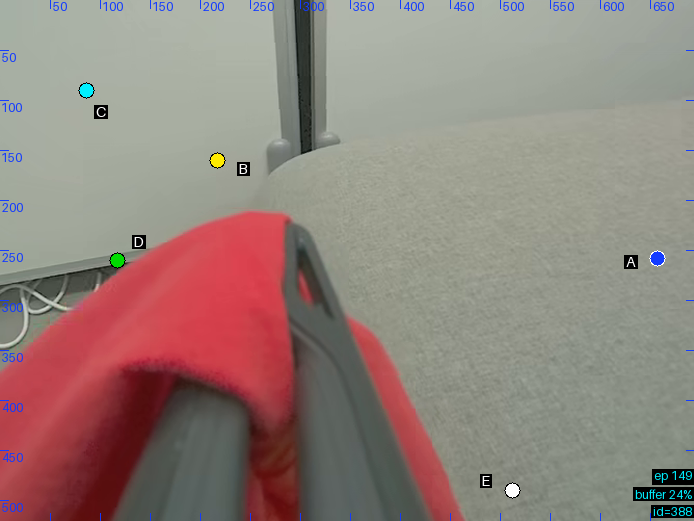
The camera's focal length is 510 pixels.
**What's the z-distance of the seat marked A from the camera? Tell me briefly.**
Estimated at 33.7 cm.

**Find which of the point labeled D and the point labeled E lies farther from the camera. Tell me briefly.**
The farther one is the point labeled D.

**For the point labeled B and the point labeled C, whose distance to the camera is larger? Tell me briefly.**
The point labeled B is the more distant one.

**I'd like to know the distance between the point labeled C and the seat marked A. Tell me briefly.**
Around 65.4 cm.

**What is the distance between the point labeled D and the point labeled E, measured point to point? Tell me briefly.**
About 72.5 cm.

